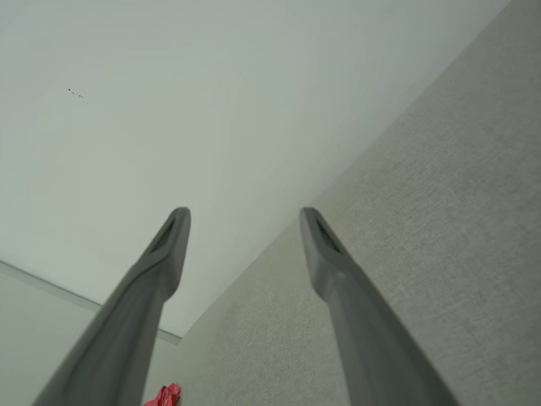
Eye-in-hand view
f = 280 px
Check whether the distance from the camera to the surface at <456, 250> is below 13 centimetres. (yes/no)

No.

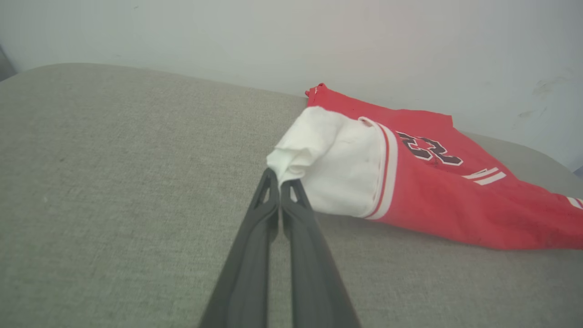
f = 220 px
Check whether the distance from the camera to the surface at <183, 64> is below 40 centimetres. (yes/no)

No.

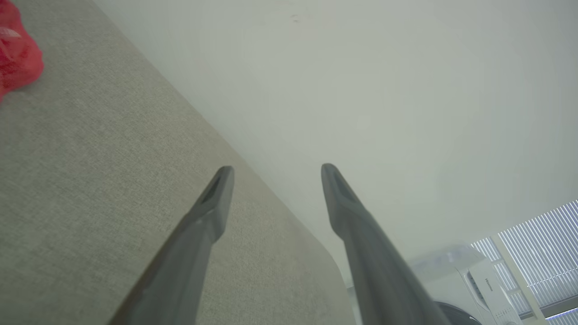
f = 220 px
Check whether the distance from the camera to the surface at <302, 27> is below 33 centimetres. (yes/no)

No.

